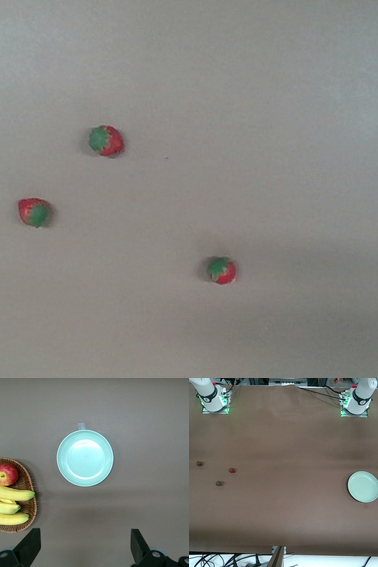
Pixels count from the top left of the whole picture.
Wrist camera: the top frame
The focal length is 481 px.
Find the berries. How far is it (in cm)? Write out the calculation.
Pixel: (35, 213)
Edge pixels: (19, 213), (51, 213)
Apparent span = 51 - 19 = 32 px
Actual span: about 3.6 cm
Depth = focal length * actual span / apparent span = 481 * 3.6 / 32 = 54.1 cm
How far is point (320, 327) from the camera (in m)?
0.583
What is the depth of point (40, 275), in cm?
57.9
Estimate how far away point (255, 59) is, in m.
0.513
